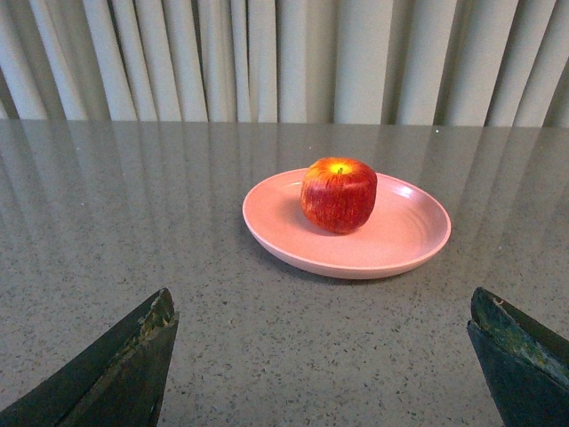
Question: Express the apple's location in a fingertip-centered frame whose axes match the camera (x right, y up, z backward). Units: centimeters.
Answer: (3.8, 4.2, -20.5)

